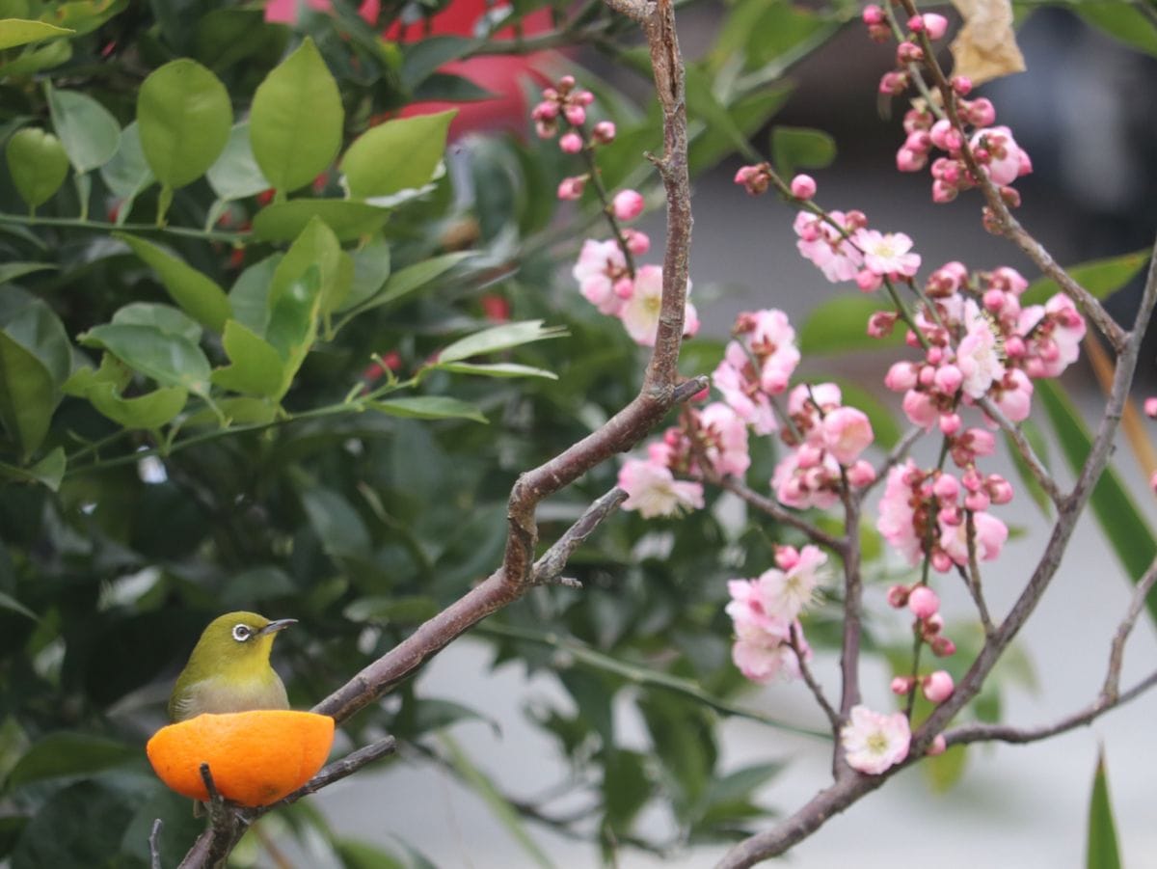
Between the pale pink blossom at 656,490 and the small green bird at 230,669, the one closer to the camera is the small green bird.
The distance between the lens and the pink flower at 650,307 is 83.4 centimeters.
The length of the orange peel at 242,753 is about 5.8 centimeters.
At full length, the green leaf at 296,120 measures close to 6.0 centimeters.
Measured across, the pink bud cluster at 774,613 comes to 3.3 centimeters.
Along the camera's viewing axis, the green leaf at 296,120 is 79.5 centimeters out.
